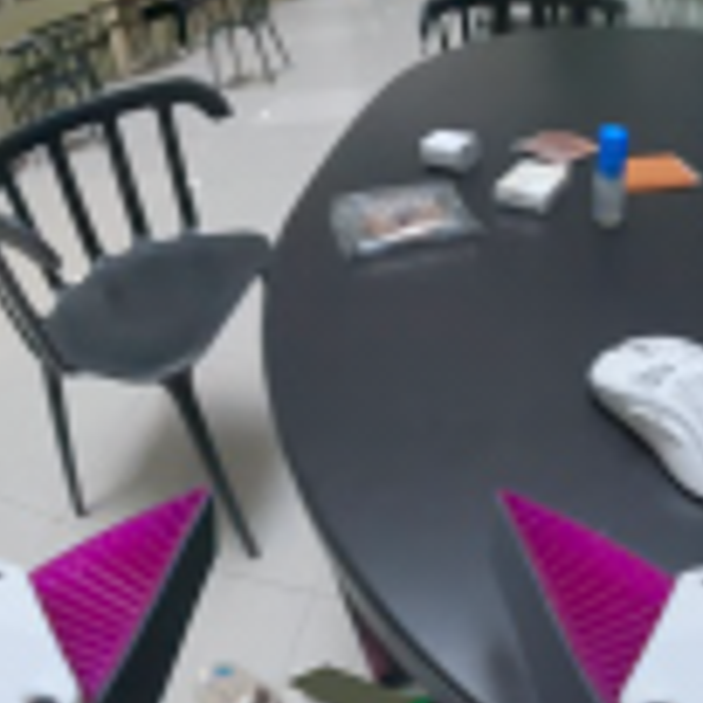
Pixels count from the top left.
The depth of the round dark table at 444,375 is 35.2 centimeters.
Comparing how far the spot at 286,320 and the white mouse at 685,410 are from the camera, the nearer is the white mouse at 685,410.
In this image, the depth of the spot at 251,472 is roughly 135.3 centimeters.
Comparing how far the spot at 292,658 and the spot at 334,541 are from the camera, the nearer is the spot at 334,541.
The distance from the camera to the spot at 58,161 comes out to 101.2 centimeters.
As far as I can tell, the spot at 637,699 is 7.1 centimeters from the camera.
Measured from the camera, the spot at 341,341 is 39.1 centimeters away.
The distance separating the spot at 292,658 and the white mouse at 685,410 is roughly 93.2 centimeters.
